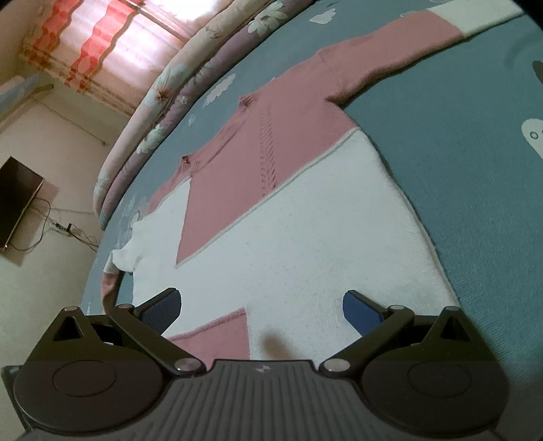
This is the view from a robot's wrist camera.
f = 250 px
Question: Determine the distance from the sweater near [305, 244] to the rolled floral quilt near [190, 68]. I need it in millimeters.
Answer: It comes to 944 millimeters.

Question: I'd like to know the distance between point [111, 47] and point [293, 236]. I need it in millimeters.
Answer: About 2723 millimeters apart.

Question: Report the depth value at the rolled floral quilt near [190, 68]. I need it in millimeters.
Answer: Approximately 799 millimeters.

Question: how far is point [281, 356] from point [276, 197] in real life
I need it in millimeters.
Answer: Around 148 millimeters.

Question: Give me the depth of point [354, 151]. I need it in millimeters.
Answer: Looks like 192 millimeters.

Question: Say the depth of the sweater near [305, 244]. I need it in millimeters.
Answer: The sweater near [305, 244] sits about 194 millimeters away.

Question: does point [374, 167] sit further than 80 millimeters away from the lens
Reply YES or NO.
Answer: YES

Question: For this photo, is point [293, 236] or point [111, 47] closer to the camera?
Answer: Going with point [293, 236].

